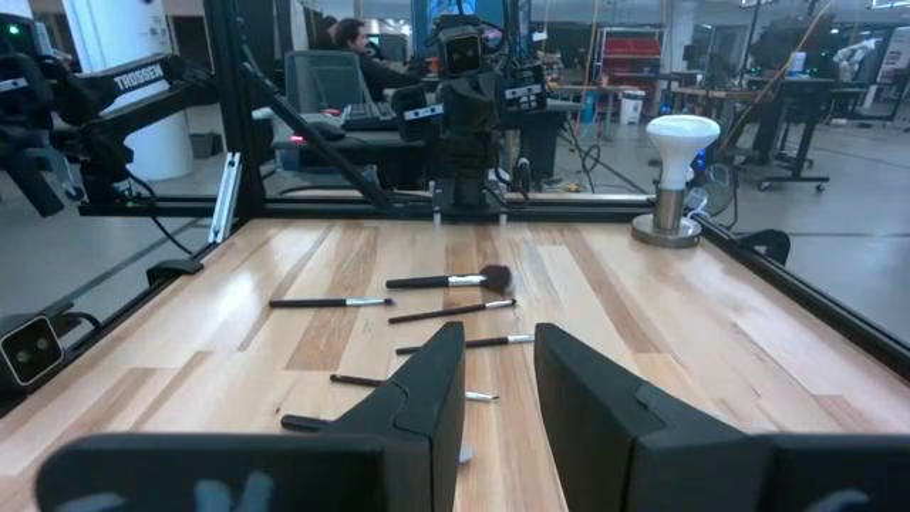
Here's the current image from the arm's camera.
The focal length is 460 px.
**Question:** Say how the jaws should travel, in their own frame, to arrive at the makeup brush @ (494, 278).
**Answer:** 3.3 centimetres right / 15.5 centimetres down / 40.1 centimetres forward

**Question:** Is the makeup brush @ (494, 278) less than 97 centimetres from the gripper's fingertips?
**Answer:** yep

